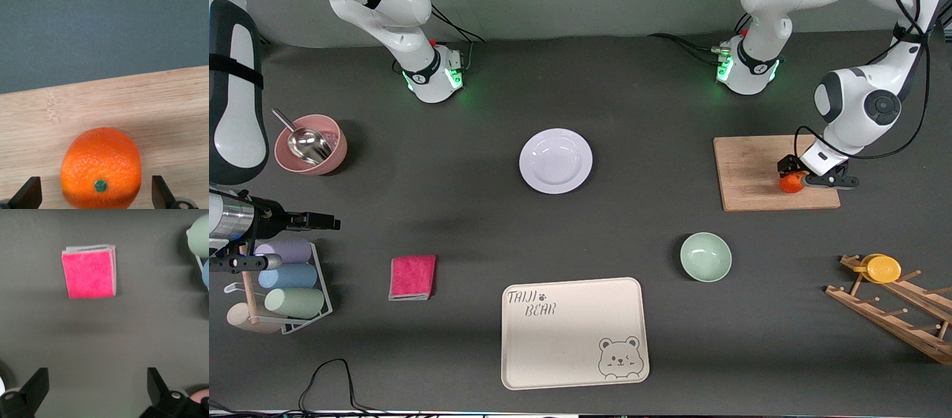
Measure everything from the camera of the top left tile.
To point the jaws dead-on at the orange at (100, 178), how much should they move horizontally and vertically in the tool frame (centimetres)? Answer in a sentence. For a straight-on approach to the orange at (100, 178), shift the end effector 0.5 cm right and 2.3 cm up.
